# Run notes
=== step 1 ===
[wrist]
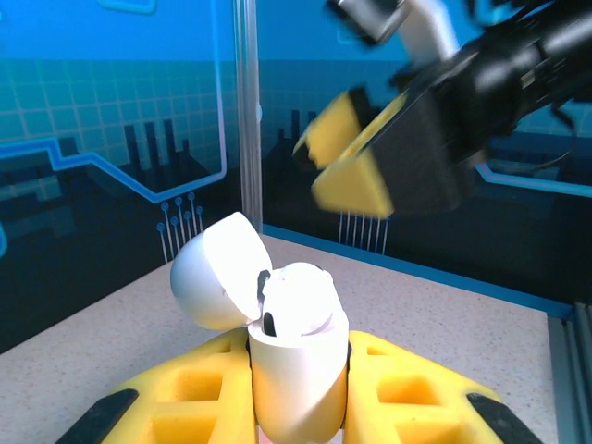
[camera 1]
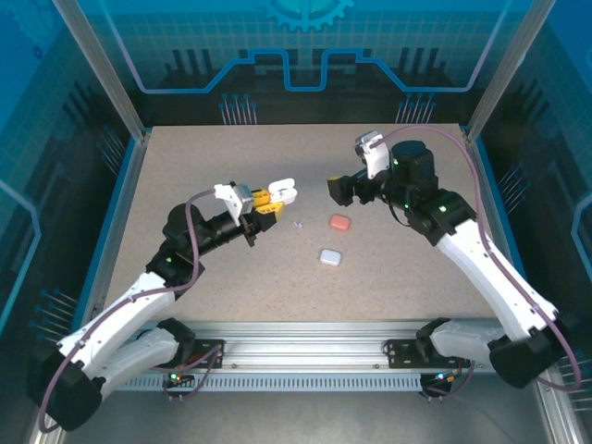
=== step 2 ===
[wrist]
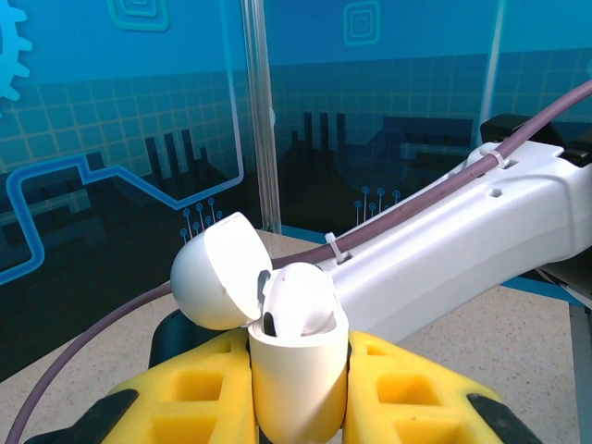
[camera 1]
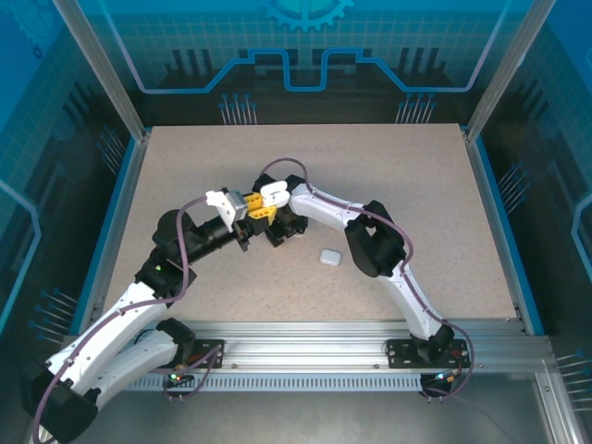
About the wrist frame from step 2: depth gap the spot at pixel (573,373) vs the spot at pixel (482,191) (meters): 0.311
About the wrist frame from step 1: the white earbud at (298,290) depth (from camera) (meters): 0.077
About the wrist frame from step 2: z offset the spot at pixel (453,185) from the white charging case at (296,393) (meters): 0.106
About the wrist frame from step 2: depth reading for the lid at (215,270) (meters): 0.072
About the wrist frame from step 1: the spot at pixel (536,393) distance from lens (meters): 0.468
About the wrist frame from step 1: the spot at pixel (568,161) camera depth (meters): 0.591
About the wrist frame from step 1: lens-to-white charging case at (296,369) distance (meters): 0.068
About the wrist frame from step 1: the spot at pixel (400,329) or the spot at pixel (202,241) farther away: spot at pixel (400,329)
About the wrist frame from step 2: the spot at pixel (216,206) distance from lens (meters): 0.847
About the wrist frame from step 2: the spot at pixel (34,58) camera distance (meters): 0.504
